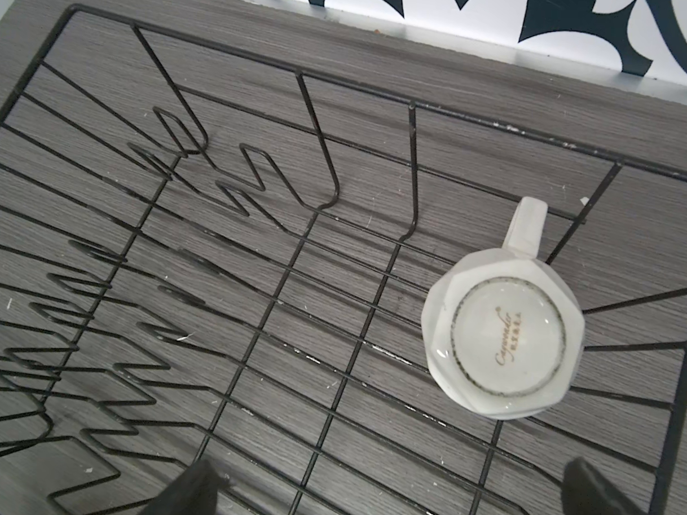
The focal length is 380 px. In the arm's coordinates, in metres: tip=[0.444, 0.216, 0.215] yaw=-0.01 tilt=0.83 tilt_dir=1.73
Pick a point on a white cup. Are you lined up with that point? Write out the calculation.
White cup: pixel (503, 320)
Spot straight below the gripper: (434, 430)
Error right in the image ≈ 0.040 m
Error up in the image ≈ 0.047 m
Image right, in the arm's axes = (cos(yaw), sin(yaw)) = (cos(-0.01), sin(-0.01)) = (1.000, -0.010)
Image up, in the arm's axes = (-sin(yaw), cos(yaw)) = (0.010, 1.000)
Move = error right · image right + error up · image up = 0.040 · (1.000, -0.010) + 0.047 · (0.010, 1.000) = (0.040, 0.047) m
Target = tip + move = (0.444, 0.216) + (0.040, 0.047) = (0.484, 0.263) m
Distance to move = √(0.040² + 0.047²) = 0.062 m
Lined up (within 0.02 m)? 0.062 ≥ 0.02, so no
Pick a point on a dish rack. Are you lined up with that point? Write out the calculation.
Dish rack: pixel (150, 299)
Spot straight below the gripper: (434, 430)
Error right in the image ≈ -0.248 m
Error up in the image ≈ 0.102 m
Image right, in the arm's axes = (cos(yaw), sin(yaw)) = (cos(-0.01), sin(-0.01)) = (1.000, -0.010)
Image up, in the arm's axes = (-sin(yaw), cos(yaw)) = (0.010, 1.000)
Move = error right · image right + error up · image up = -0.248 · (1.000, -0.010) + 0.102 · (0.010, 1.000) = (-0.247, 0.104) m
Target = tip + move = (0.444, 0.216) + (-0.247, 0.104) = (0.197, 0.320) m
Distance to move = √((-0.247)² + 0.104²) = 0.268 m
Lined up (within 0.02 m)? 0.268 ≥ 0.02, so no
